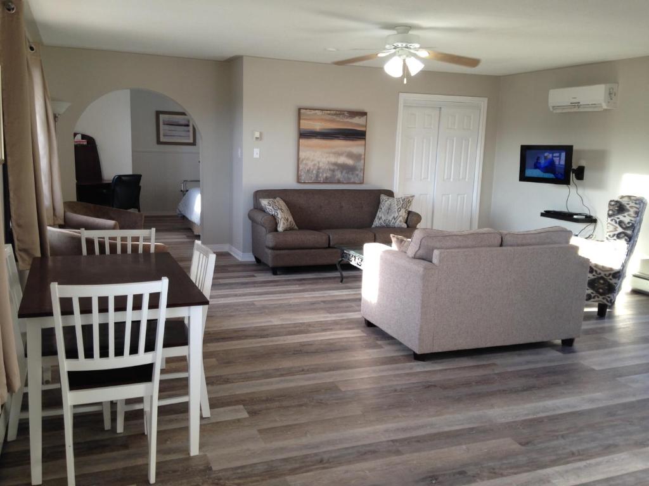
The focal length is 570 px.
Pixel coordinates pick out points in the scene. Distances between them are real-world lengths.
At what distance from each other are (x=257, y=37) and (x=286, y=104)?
4.83ft

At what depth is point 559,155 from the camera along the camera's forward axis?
643 cm

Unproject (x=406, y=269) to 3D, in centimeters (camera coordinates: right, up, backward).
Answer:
(55, -18, -378)

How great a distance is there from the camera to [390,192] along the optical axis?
7.27m

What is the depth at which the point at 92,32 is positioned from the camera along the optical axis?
537 centimetres

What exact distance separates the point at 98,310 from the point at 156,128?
29.3ft

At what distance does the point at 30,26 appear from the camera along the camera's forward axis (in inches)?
196

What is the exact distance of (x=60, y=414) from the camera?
2.81 meters

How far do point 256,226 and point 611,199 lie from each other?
3925 millimetres

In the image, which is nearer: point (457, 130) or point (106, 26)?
point (106, 26)

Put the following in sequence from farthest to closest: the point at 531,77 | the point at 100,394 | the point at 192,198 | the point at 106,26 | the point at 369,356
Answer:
the point at 192,198 > the point at 531,77 > the point at 106,26 > the point at 369,356 > the point at 100,394

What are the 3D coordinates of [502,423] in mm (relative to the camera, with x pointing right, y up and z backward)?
(959, -970, -3041)

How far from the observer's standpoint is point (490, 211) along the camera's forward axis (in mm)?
8008

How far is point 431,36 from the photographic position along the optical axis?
507 cm

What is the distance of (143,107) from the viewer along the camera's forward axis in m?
10.5

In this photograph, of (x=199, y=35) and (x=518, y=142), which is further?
(x=518, y=142)

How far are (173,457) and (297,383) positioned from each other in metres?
1.02

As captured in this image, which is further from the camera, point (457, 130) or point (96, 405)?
point (457, 130)

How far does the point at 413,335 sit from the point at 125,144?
7.49 metres

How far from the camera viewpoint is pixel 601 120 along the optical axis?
620cm

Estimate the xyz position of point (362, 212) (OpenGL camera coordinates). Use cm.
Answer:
(47, 38, -702)

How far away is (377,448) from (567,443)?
971mm

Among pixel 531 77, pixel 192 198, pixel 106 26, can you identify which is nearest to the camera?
pixel 106 26
